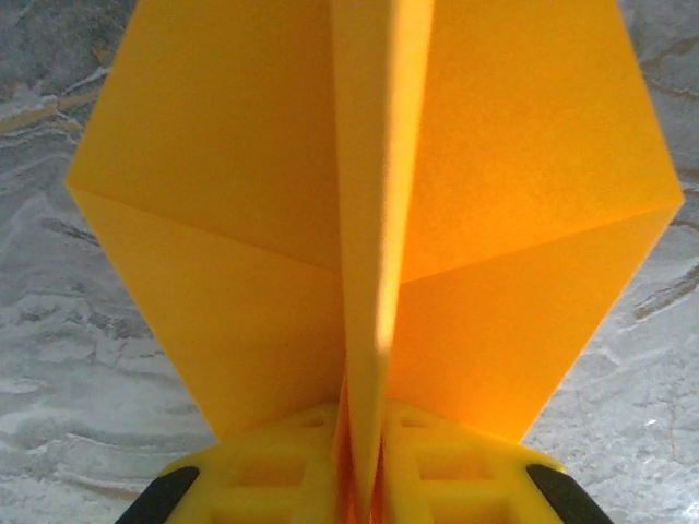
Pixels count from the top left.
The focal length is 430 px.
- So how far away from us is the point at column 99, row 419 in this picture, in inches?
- 4 in
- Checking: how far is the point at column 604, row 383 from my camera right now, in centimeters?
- 11 cm
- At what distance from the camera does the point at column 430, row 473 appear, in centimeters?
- 7 cm
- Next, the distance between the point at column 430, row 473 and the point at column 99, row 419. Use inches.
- 3 in
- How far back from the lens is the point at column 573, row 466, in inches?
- 4 in
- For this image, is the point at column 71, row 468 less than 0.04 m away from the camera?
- No
